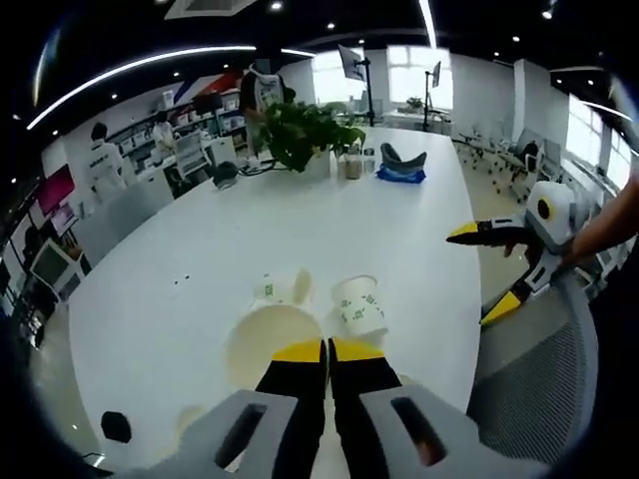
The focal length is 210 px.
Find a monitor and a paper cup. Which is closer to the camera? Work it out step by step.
Monitor: pixel (351, 60), depth ≈ 149.2 cm
Paper cup: pixel (355, 299), depth ≈ 27.8 cm
Compare the depths: 27.8 < 149.2
Closer: paper cup
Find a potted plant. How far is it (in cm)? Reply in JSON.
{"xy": [301, 132], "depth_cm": 59.8}
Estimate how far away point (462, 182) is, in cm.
68.4
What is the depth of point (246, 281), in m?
0.404
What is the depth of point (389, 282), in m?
0.369
